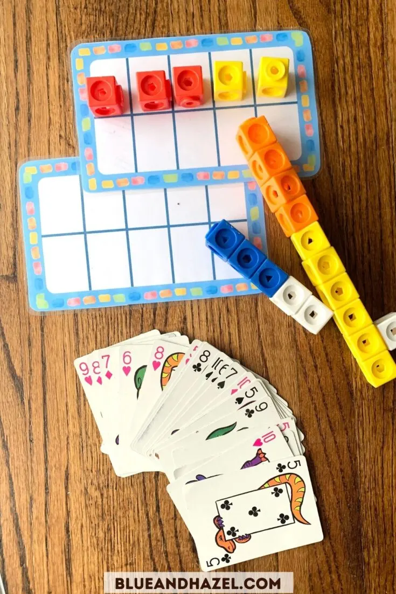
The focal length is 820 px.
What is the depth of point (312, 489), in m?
0.56
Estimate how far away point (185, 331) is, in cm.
56.8
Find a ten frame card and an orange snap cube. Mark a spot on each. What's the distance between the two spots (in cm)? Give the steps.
Ten frame card: pixel (194, 128), depth ≈ 56.3 cm
Orange snap cube: pixel (282, 189), depth ≈ 53.8 cm
Offset across the image ≈ 7.4 cm
Depth offset = 56.3 − 53.8 = 2.5 cm
Total distance = √(offset across the image² + depth offset²) = √(7.4² + 2.5²) = 7.8 cm
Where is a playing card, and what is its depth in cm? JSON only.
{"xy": [252, 513], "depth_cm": 55.5}
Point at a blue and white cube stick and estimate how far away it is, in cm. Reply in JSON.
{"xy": [268, 276], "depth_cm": 54.8}
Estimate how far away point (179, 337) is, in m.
0.57
